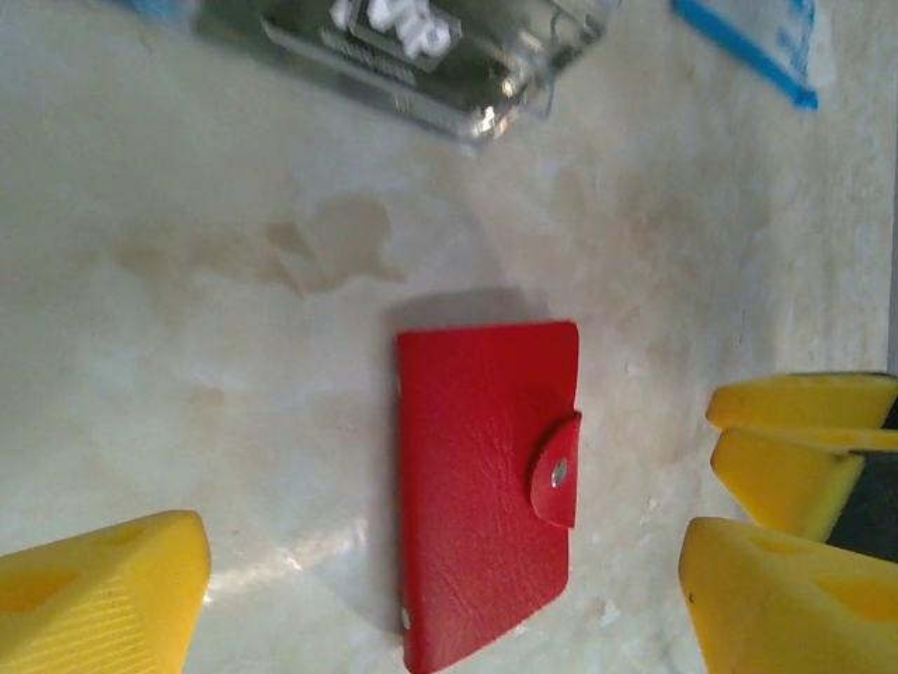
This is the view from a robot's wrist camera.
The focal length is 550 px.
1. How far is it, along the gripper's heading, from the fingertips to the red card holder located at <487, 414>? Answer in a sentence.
The gripper's remaining advance to be level with the red card holder located at <487, 414> is 81 mm.
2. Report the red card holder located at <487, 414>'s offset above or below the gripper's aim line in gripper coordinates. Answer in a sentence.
The up/down offset of the red card holder located at <487, 414> from the tool axis, in the gripper's own frame, is 28 mm down.
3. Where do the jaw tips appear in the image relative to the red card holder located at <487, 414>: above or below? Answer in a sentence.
The jaw tips appear below the red card holder located at <487, 414> in the image.
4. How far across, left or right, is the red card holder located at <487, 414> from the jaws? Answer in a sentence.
Centering the tool tip on the red card holder located at <487, 414> calls for a sideways translation of 14 mm right.
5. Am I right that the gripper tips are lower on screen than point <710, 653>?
No.
